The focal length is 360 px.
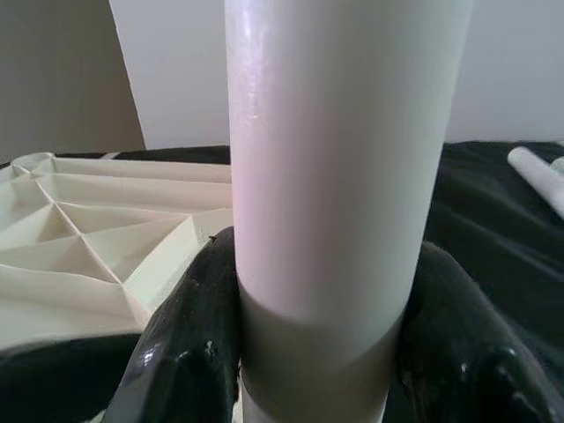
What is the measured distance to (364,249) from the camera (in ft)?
0.18

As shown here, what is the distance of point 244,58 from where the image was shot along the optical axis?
0.06 meters

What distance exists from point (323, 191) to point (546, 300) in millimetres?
237

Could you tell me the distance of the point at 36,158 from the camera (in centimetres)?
44.2

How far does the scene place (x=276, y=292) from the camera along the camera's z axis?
61 mm

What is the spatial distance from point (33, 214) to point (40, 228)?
26 millimetres

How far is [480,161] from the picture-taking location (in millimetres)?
436

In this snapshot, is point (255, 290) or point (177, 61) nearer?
point (255, 290)

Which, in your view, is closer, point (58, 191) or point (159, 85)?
point (58, 191)

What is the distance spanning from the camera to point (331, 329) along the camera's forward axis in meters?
0.06

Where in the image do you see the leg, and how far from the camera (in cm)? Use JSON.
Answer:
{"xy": [339, 177], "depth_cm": 5.4}

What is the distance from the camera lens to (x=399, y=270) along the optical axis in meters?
0.06

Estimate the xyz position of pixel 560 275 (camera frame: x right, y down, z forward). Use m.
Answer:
(0.189, 0.046, 0.239)

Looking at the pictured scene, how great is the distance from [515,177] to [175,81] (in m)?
0.46

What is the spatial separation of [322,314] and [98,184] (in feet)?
1.19

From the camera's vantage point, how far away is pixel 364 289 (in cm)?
5.8

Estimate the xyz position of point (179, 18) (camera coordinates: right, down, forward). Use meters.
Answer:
(-0.143, -0.262, 0.491)

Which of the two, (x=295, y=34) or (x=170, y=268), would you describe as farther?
(x=170, y=268)
